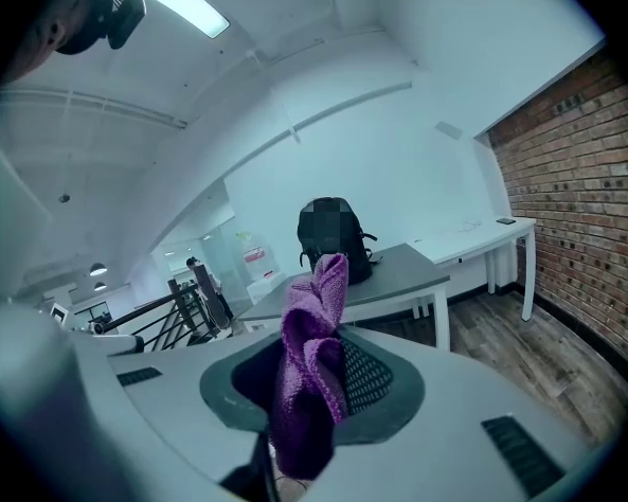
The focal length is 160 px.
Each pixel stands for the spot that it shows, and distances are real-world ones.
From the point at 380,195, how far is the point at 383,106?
0.853 meters

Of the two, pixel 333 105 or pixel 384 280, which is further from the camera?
pixel 333 105

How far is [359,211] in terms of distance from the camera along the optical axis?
1.348 meters

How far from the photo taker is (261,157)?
4.912 ft

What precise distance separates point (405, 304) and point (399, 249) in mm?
609

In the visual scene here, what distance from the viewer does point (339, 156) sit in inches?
50.78

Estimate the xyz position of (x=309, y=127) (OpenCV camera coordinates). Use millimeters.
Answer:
(-41, -1183, 1299)

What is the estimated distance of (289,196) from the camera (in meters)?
1.498

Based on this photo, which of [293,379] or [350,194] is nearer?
[293,379]

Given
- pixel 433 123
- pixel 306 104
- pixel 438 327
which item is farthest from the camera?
pixel 306 104

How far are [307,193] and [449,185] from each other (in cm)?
128.2

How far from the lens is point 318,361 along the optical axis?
7.9cm

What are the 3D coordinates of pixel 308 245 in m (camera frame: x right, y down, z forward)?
(-0.029, -0.032, 0.870)

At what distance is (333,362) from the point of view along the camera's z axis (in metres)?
0.083

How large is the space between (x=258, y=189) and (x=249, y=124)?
76.7 cm

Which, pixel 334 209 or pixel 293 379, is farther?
pixel 334 209

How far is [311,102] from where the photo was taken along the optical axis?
3.893 ft

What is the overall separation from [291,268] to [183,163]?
2.247m

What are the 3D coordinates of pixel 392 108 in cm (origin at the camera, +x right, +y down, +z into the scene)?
(70.5, -127.6, 105.1)

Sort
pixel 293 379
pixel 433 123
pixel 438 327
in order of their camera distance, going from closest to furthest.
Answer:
pixel 293 379 → pixel 438 327 → pixel 433 123

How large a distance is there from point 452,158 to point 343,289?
170.2cm

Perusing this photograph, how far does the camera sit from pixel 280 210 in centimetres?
155.5

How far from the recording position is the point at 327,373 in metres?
0.078
